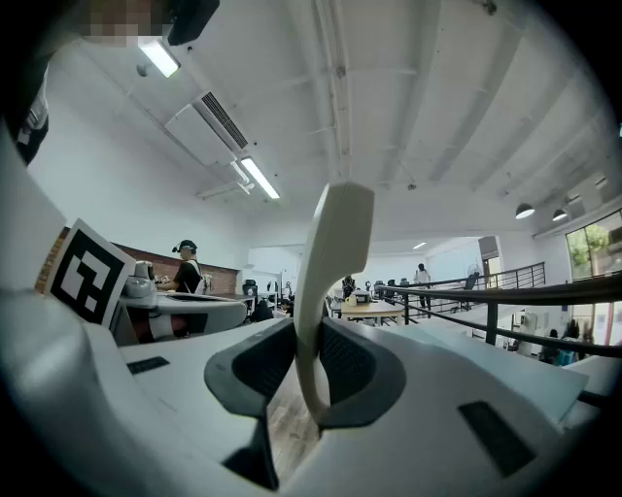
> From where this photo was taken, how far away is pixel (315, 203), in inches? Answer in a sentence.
In camera coordinates, pixel (315, 203) has a depth of 166 inches.
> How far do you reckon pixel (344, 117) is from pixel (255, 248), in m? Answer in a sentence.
The vector from pixel (344, 117) to pixel (255, 248) has a length of 4.29 metres.
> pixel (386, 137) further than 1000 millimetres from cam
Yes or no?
yes
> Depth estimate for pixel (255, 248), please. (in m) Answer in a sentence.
The depth of pixel (255, 248) is 4.72 metres.
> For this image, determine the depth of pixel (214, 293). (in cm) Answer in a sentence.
The distance from the camera to pixel (214, 293) is 317 centimetres.
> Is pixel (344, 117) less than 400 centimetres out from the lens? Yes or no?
yes
